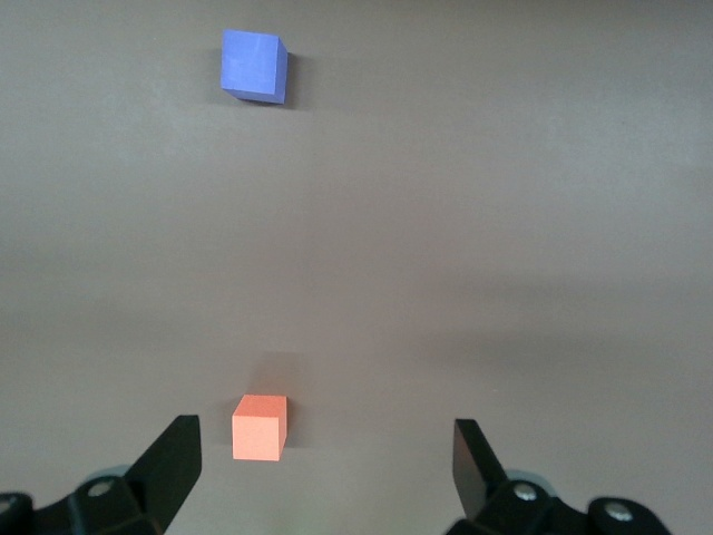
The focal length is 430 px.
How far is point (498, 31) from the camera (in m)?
0.506
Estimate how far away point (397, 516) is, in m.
0.643
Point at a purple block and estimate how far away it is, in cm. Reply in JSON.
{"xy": [253, 66], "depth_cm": 46.1}
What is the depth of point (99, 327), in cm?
58.0
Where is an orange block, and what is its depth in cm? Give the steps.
Location: (260, 427)
Edges: (260, 395), (260, 460)
Apparent size = 460 − 395 = 65 px
Real size ≈ 8.4 cm
Distance = focal length × real size / apparent size = 430 × 8.4 / 65 = 55.6 cm
